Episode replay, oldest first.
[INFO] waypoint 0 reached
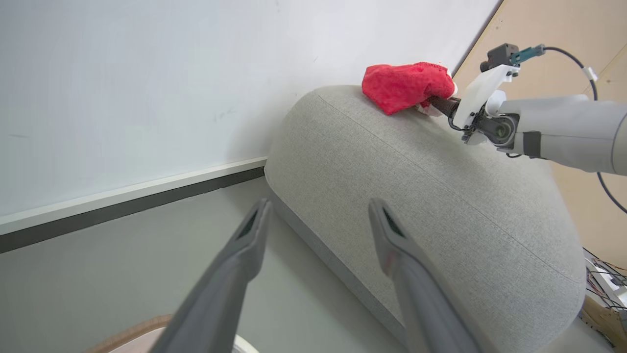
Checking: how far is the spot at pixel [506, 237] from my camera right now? 11.8 in
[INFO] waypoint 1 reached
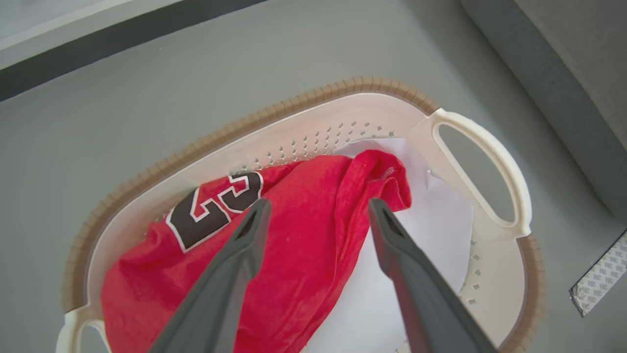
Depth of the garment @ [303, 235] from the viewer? 8.6 in
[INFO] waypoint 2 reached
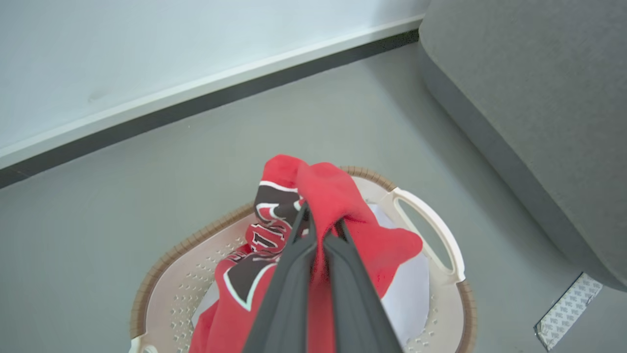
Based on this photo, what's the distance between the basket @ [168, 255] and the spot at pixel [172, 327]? 3.2 in
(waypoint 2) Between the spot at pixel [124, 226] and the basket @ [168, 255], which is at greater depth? the spot at pixel [124, 226]
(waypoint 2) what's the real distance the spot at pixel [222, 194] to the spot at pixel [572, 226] 21.1 in
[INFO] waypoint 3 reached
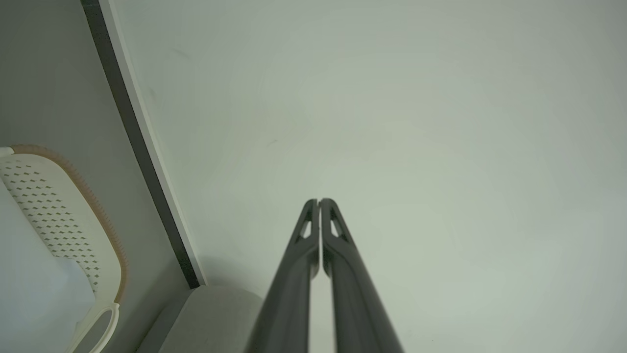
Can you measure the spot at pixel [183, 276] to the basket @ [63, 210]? 21.8 in
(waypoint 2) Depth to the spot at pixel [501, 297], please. 15.0 in
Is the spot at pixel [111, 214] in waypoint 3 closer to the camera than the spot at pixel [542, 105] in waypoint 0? nope
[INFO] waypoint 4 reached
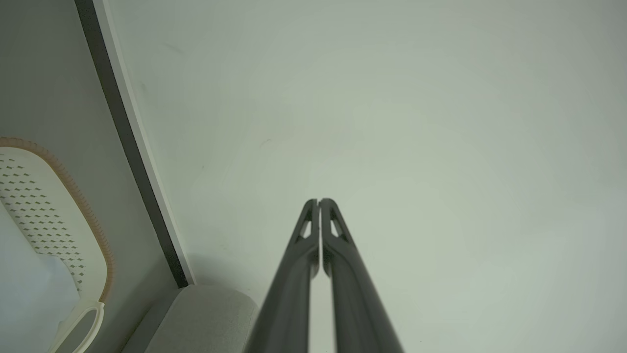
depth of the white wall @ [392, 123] 22.3 in
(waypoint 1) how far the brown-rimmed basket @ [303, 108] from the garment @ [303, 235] 4.3 in
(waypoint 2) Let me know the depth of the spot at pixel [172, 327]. 9.3 in
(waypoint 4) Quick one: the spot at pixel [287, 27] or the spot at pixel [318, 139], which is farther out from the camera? the spot at pixel [318, 139]
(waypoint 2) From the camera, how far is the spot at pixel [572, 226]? 12.9 in
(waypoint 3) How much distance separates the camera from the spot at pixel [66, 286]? 15.0 in
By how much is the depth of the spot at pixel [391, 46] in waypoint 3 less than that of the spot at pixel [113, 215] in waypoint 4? 3.2 in
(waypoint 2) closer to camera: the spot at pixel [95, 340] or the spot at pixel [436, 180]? the spot at pixel [95, 340]
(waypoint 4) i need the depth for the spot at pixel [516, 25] 18.2 in
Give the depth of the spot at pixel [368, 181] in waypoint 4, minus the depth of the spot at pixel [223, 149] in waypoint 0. 3.8 in
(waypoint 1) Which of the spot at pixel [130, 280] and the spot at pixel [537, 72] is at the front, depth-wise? the spot at pixel [130, 280]
